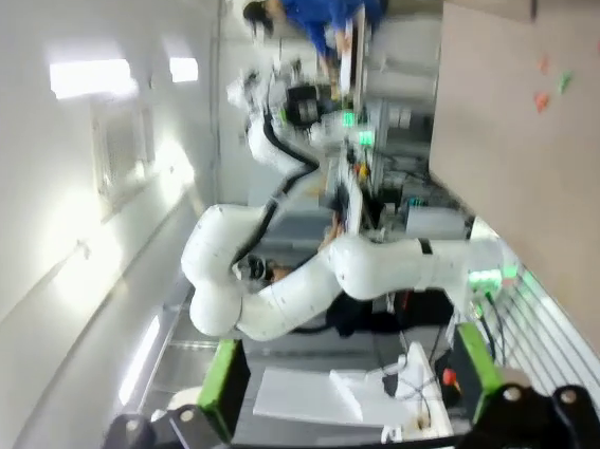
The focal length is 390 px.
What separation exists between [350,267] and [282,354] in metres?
3.436

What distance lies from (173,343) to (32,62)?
10.293 feet

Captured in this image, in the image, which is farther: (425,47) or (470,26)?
(425,47)

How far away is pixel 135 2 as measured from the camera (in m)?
2.619

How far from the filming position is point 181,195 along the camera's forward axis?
441.5cm

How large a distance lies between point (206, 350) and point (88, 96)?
2774 millimetres

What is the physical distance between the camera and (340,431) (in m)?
2.922

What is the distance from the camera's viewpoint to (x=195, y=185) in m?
4.936

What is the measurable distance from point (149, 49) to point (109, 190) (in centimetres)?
141.3

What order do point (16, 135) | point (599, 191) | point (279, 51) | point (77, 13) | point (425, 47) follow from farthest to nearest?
1. point (279, 51)
2. point (425, 47)
3. point (77, 13)
4. point (16, 135)
5. point (599, 191)

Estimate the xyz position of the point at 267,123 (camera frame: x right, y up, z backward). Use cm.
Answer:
(-5.9, 18.4, -67.8)

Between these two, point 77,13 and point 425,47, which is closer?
point 77,13

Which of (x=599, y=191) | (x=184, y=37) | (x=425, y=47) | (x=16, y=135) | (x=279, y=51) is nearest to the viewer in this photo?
(x=599, y=191)

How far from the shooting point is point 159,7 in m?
3.105

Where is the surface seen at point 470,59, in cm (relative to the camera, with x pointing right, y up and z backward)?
(33.9, 32.9, -66.8)

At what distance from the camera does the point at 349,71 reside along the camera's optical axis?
6.412ft

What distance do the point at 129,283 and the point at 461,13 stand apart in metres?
3.212

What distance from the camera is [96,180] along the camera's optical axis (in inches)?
96.79

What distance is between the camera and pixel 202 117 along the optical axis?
16.346ft

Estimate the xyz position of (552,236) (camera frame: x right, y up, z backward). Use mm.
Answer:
(335, -14, -435)

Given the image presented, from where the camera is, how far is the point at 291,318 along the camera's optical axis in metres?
0.802

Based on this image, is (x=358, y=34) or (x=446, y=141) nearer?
(x=446, y=141)

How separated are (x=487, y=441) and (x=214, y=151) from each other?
18.980 ft
